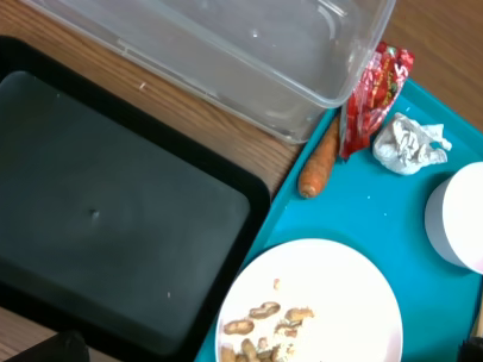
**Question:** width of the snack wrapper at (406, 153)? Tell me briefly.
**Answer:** The snack wrapper at (406, 153) has a width of 5.3 cm.

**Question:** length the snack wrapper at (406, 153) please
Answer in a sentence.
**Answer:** Taking its longest dimension, the snack wrapper at (406, 153) measures about 7.6 cm.

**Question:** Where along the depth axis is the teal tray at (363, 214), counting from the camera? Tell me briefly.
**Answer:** The depth at the teal tray at (363, 214) is 41.4 cm.

